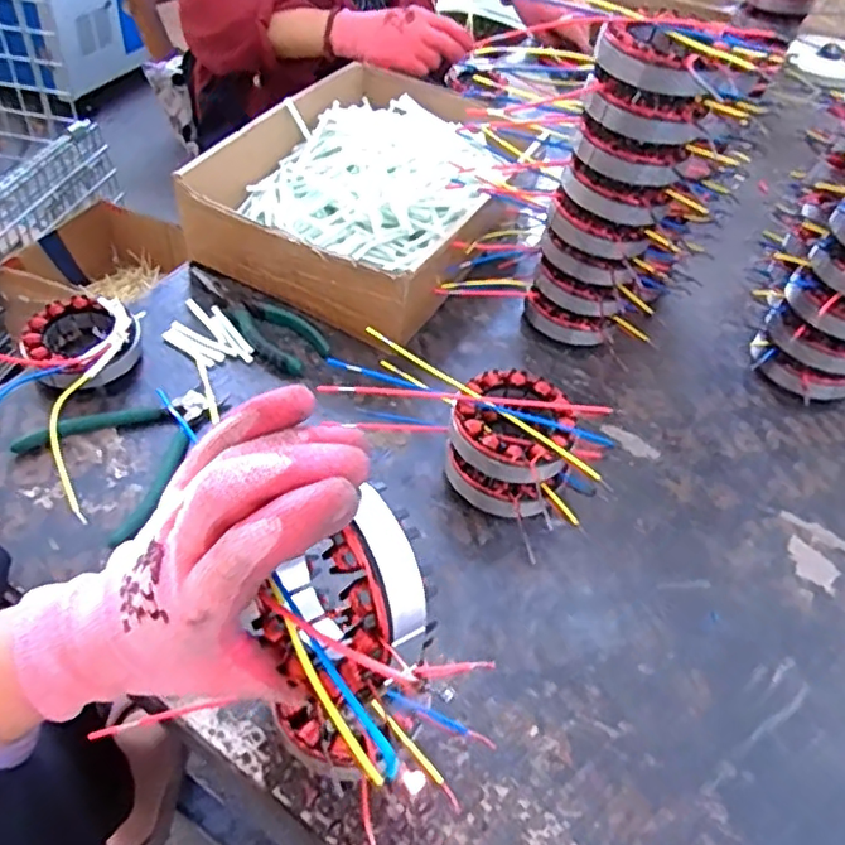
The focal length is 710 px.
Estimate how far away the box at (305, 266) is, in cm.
71.7
